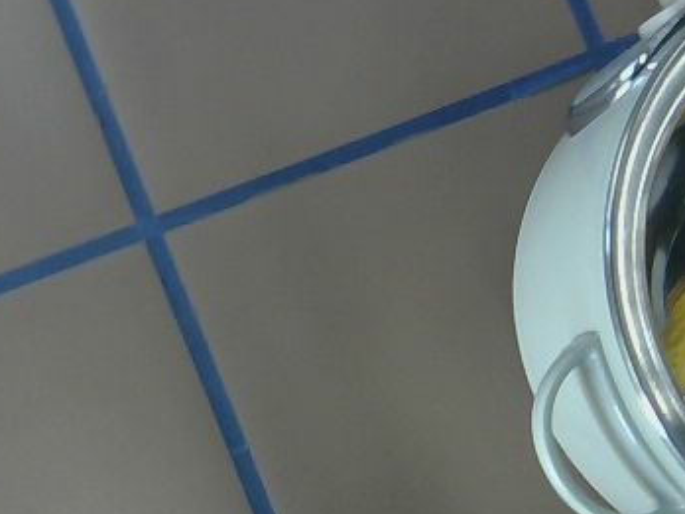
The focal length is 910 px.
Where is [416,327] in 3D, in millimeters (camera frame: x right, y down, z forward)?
(36, 34, 442)

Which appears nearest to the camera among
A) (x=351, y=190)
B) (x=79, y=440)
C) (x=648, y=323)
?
(x=648, y=323)

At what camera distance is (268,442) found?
427 millimetres

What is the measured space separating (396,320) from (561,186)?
0.12 m

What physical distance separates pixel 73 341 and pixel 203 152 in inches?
4.41

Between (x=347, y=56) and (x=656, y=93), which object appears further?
(x=347, y=56)

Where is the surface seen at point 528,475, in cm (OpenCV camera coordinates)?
(8.8, 10.4, 43.2)

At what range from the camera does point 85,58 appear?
456 millimetres

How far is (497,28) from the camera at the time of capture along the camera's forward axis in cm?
47.2

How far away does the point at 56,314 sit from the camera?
43.1cm

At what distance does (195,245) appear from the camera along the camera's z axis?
0.44 meters

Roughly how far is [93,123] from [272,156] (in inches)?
3.55

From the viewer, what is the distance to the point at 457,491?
429mm

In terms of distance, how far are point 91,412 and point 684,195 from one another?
29.2 centimetres

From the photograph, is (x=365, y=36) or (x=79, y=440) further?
(x=365, y=36)

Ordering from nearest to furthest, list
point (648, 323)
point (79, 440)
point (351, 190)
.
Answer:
1. point (648, 323)
2. point (79, 440)
3. point (351, 190)

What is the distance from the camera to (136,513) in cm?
41.7

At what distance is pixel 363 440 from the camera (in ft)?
1.41

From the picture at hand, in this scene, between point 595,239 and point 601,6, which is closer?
point 595,239

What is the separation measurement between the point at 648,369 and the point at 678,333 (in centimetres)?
7.1

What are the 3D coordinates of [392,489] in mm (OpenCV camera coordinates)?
(24, 110, 427)

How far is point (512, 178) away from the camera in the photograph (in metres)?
0.46

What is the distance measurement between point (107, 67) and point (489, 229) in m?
0.21
